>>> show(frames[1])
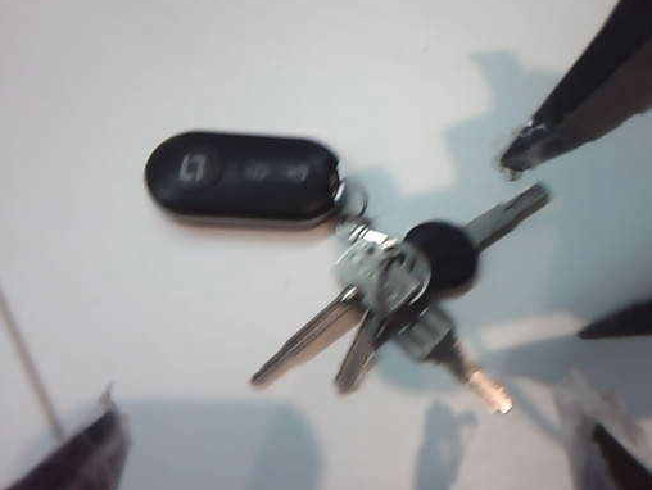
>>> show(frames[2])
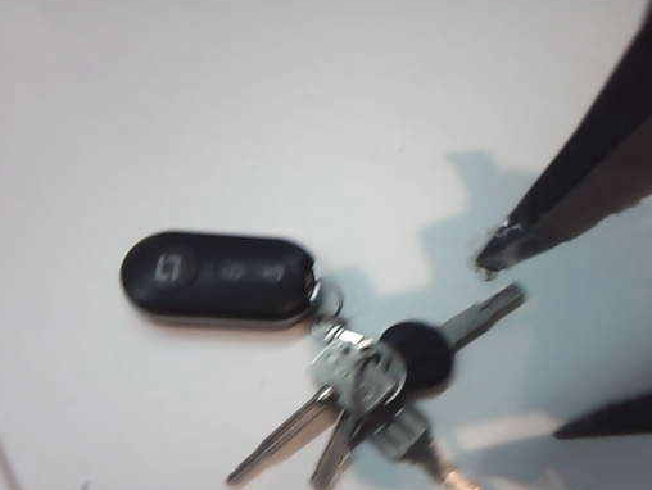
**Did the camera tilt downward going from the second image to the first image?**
yes

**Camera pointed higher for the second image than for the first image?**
yes

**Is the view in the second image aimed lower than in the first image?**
no

